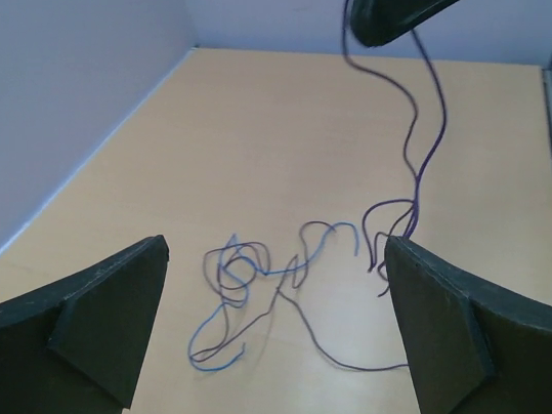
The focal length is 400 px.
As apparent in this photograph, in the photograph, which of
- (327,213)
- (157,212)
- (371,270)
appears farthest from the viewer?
(157,212)

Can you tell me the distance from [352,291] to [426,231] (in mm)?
126

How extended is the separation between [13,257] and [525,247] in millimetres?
662

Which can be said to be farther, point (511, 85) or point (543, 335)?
point (511, 85)

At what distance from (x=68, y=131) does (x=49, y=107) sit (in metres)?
0.05

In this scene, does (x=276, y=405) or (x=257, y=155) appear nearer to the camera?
(x=276, y=405)

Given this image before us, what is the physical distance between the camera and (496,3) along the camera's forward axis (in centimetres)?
66.9

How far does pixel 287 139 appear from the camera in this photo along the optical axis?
64.7 centimetres

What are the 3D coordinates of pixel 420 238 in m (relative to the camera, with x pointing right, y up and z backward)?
(0.177, -0.038, -0.485)

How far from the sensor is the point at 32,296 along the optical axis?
92 millimetres

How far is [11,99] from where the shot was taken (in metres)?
0.56

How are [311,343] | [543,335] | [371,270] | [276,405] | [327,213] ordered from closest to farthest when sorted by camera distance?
1. [543,335]
2. [276,405]
3. [311,343]
4. [371,270]
5. [327,213]

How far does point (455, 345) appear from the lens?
0.09 m

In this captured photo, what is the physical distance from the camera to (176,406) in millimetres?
399

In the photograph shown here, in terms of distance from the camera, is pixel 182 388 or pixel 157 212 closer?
pixel 182 388

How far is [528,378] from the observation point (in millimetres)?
60

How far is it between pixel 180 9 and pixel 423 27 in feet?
1.66

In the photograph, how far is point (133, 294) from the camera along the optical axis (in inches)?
4.73

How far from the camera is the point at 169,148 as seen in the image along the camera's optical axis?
2.230 ft

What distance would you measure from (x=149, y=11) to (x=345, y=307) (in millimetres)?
669

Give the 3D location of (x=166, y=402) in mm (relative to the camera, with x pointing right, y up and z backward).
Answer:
(-108, -193, -402)

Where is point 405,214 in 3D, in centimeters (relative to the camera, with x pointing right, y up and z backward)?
(16.7, -1.0, -51.2)

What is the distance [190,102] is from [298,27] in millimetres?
279
